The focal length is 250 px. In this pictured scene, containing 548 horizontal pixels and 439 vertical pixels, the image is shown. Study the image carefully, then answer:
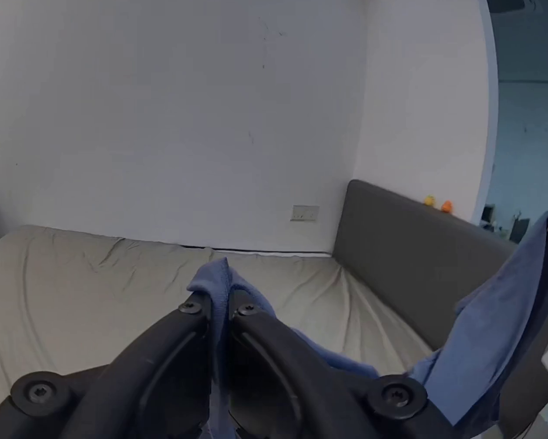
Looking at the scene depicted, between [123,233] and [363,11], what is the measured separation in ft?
6.667

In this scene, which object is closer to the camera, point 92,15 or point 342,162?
point 92,15

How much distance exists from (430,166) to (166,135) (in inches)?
49.72

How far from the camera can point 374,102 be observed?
4.196 feet

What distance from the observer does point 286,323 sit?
3.030 feet

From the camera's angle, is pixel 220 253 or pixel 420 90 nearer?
pixel 420 90

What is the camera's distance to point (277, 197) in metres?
1.407

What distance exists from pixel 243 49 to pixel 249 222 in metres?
0.950

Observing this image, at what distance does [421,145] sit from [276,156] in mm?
751

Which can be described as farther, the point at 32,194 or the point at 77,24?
the point at 32,194

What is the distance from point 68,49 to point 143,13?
453mm

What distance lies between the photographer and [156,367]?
2.27 inches

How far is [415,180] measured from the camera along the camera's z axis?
1.060 meters

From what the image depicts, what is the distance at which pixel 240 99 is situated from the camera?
3.792 ft

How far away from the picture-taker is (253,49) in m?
1.082

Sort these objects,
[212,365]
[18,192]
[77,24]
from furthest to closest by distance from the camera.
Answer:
[18,192]
[77,24]
[212,365]

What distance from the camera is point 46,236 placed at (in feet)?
3.096

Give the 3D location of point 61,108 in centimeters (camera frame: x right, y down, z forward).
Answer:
(-107.8, -55.3, 85.0)

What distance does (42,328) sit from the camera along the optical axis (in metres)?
0.505

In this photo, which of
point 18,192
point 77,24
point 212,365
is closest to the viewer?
point 212,365

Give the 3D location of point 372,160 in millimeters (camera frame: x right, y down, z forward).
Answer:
(574, -317, 1342)

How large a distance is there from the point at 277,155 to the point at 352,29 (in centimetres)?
95.3

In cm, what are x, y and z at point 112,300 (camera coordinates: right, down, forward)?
(-58.6, 33.1, 77.1)
